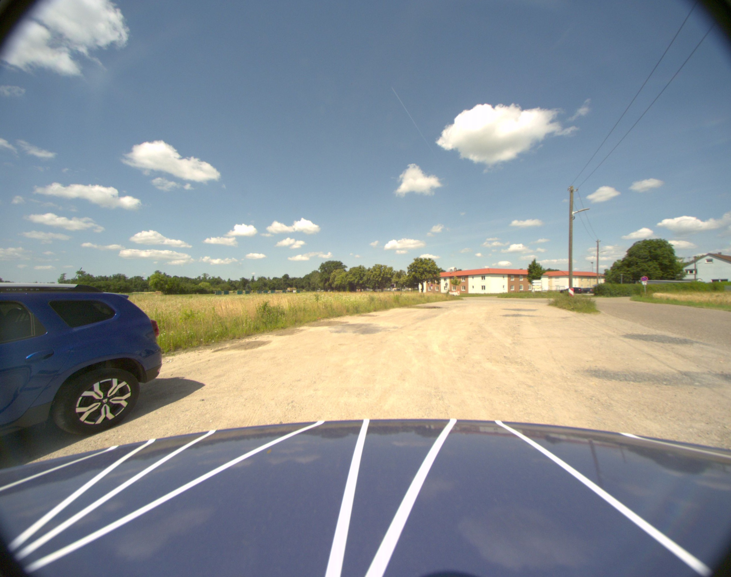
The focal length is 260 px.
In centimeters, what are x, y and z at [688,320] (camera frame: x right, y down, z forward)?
(1302, 119, 1038)

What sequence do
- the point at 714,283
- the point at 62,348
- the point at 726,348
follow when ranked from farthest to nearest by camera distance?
1. the point at 714,283
2. the point at 726,348
3. the point at 62,348

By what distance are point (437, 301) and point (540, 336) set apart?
24970mm

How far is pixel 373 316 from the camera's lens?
16165 millimetres

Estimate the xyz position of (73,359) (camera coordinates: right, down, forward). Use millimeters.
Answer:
(-3100, 724, 2712)

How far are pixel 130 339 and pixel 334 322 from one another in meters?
10.0

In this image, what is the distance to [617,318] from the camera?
1208 centimetres

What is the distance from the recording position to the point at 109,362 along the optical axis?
2.96m

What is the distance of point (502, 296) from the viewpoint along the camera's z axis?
4196cm

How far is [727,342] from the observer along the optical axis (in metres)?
6.81

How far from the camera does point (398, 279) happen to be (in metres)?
74.7

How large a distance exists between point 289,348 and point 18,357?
17.6 ft

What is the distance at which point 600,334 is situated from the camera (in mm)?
8558

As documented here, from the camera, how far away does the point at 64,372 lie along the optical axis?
264cm

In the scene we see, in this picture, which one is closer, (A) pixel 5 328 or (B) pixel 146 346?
(A) pixel 5 328

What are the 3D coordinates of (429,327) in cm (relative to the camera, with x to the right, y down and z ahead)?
(271, 156, 1111)

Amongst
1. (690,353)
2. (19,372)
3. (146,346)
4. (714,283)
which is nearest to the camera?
(19,372)

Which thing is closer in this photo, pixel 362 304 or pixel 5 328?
pixel 5 328

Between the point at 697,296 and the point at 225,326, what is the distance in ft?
108

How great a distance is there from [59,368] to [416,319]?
12.7 m

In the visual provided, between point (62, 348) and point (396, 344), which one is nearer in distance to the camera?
point (62, 348)

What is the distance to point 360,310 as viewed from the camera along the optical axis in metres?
17.1

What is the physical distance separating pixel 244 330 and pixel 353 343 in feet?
13.4
